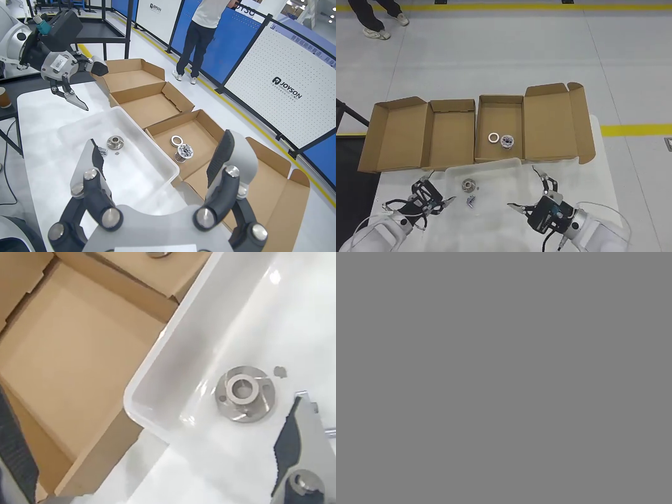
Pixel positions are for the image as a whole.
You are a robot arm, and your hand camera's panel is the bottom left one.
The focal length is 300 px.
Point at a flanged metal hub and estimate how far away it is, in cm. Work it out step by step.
Pixel: (242, 391)
Endpoints: (216, 400), (275, 388)
Size in pixels = √((275 − 216)² + (400 − 388)²) = 60 px
Real size ≈ 5.6 cm
Distance = focal length × real size / size in pixels = 300 × 5.6 / 60 = 28.0 cm
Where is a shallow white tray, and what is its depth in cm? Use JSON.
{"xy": [212, 266], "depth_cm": 25.0}
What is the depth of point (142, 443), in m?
0.32
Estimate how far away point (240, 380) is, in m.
0.28
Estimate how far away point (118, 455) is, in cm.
31.7
